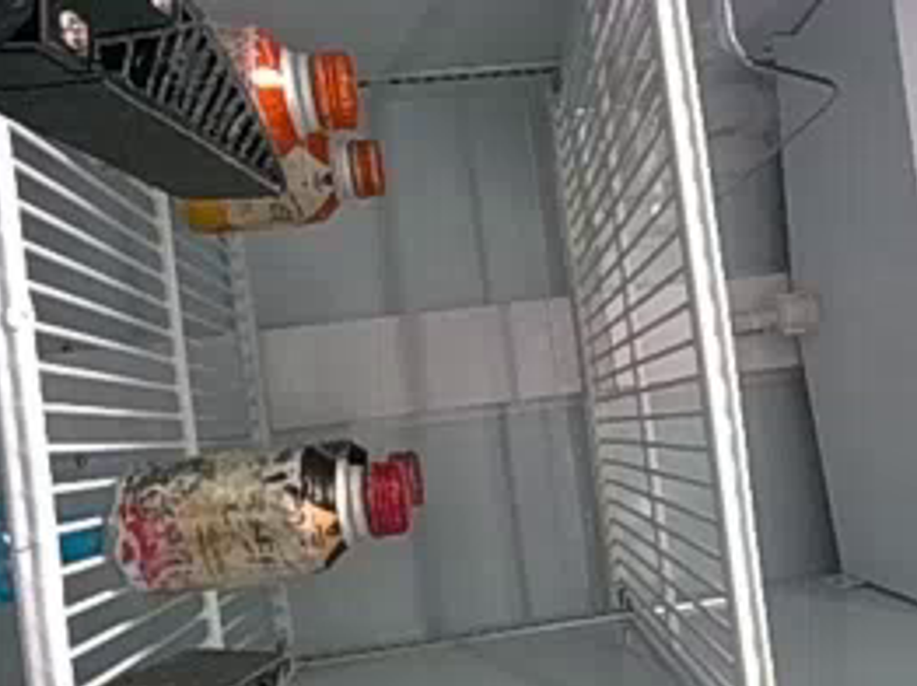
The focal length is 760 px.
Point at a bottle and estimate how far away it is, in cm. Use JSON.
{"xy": [334, 166], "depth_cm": 48.7}
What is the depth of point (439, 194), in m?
0.67
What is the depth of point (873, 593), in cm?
60.8
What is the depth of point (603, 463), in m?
0.65
